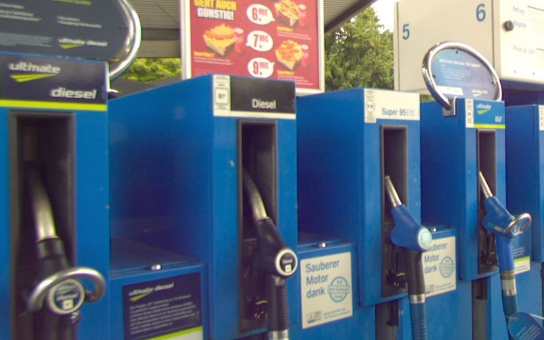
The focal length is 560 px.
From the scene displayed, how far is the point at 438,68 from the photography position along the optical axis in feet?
5.92

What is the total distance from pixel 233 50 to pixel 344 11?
1.12 ft

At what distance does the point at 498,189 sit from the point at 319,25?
82.7 ft

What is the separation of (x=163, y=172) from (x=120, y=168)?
199 millimetres

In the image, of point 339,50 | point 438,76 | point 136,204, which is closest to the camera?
point 339,50

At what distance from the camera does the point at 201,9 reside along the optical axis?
59.7 inches

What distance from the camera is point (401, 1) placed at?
2201 millimetres

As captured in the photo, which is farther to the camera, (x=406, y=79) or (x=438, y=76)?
(x=438, y=76)

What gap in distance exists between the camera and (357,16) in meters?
1.63

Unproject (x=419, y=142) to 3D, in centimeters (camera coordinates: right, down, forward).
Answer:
(46, -8, 172)

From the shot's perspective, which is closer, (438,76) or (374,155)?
(438,76)

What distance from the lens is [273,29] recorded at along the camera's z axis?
1544 mm

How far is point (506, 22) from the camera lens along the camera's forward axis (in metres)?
1.70

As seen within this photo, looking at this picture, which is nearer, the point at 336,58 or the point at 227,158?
the point at 336,58

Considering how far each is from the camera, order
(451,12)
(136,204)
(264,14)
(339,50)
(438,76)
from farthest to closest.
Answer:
1. (136,204)
2. (451,12)
3. (438,76)
4. (339,50)
5. (264,14)

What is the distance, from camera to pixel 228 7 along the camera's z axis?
1.40 m

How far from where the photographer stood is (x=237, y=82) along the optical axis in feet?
4.45

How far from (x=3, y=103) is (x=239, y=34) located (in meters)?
0.93

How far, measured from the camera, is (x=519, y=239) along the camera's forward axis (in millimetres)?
9823

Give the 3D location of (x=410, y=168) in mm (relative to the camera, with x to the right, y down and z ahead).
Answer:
(491, -5, 1952)

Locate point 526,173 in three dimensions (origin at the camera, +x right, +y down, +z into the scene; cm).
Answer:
(1310, 18, 2751)

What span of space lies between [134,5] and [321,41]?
0.65 metres

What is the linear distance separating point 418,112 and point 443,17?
0.47 meters
